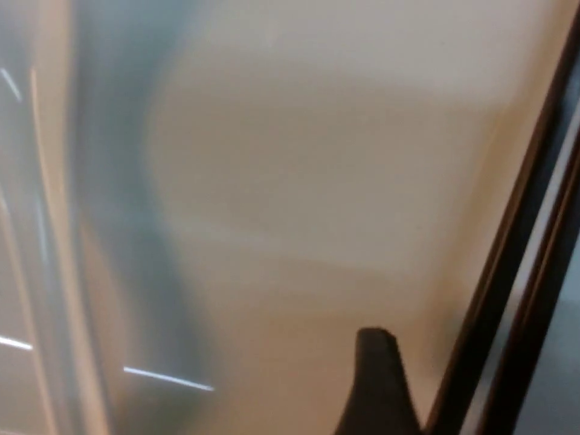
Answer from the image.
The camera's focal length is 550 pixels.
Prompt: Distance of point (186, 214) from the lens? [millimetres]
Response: 134 mm

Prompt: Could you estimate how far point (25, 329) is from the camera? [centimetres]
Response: 14.1 cm

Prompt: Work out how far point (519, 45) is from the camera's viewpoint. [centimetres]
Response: 12.2 cm

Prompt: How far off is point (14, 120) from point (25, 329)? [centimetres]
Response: 5.3 cm

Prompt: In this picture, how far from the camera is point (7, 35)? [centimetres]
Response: 12.3 cm

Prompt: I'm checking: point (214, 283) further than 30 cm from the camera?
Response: No

